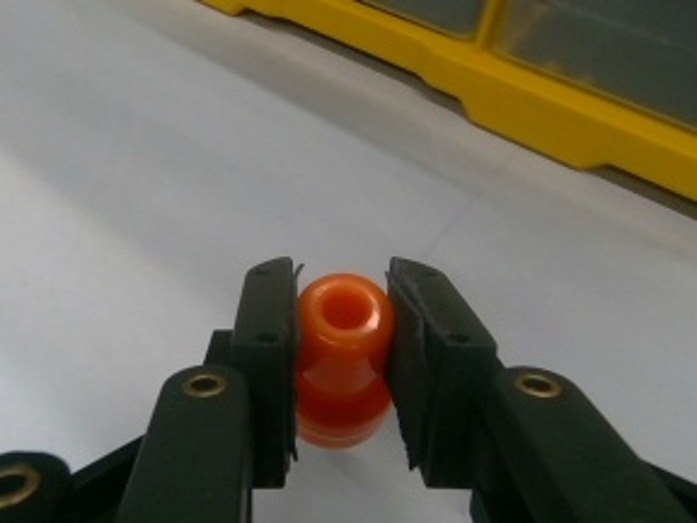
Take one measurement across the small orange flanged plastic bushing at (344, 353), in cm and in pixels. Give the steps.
Actual size: about 3.4 cm
Edge pixels: (341, 447), (347, 275)
Apparent size = sqrt((347 - 341)^2 + (447 - 275)^2) = 172 px
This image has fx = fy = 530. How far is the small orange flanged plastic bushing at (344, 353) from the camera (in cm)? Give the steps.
Distance from the camera = focal length * actual size / apparent size = 530 * 3.4 / 172 = 10.5 cm
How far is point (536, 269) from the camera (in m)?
0.178
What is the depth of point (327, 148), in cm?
21.4
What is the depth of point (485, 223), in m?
0.191
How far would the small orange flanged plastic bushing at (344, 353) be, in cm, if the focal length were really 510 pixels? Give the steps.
Distance from the camera = focal length * actual size / apparent size = 510 * 3.4 / 172 = 10.1 cm
